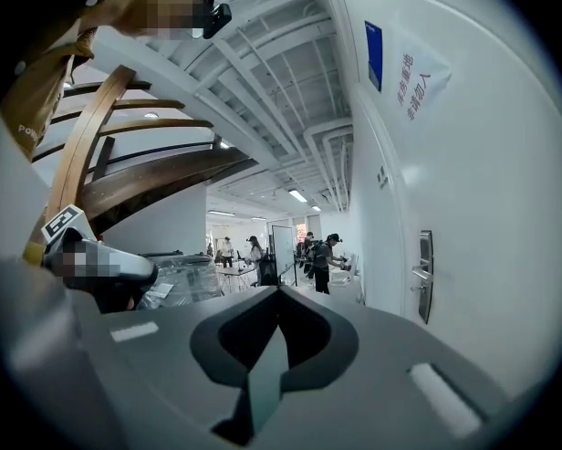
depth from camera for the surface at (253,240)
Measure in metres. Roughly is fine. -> 3.4 m
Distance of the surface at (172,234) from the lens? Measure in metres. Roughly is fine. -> 1.8 m
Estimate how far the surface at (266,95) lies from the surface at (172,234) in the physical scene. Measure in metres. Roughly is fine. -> 2.2 m
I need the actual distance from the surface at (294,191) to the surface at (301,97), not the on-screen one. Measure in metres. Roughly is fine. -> 2.3 m
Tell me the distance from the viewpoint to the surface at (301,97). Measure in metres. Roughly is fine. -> 0.9 m
